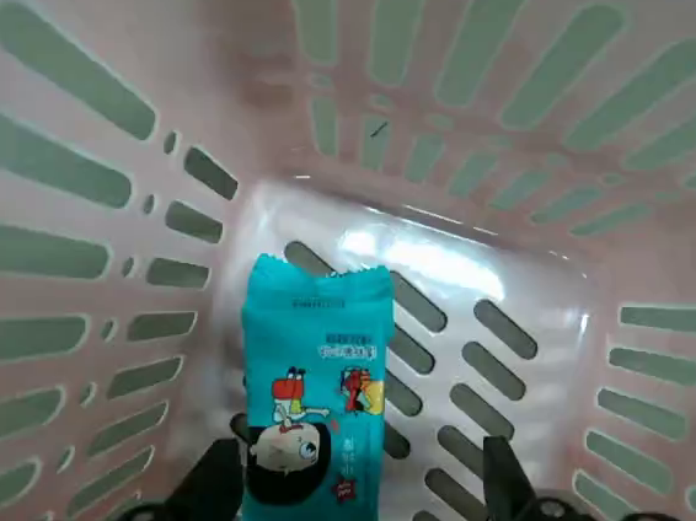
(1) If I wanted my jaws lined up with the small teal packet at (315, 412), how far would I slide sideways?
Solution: 1.7 centimetres left.
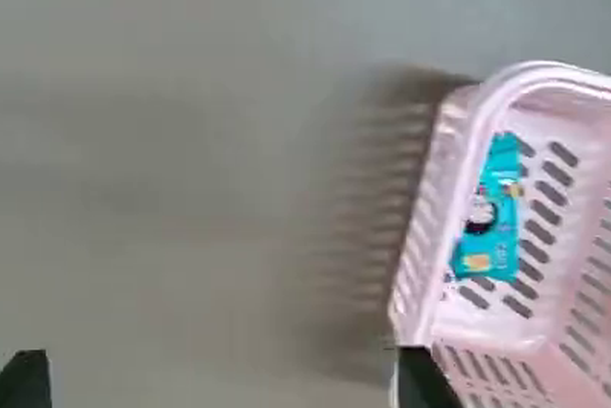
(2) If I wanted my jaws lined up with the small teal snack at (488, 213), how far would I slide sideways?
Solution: 19.5 centimetres right.
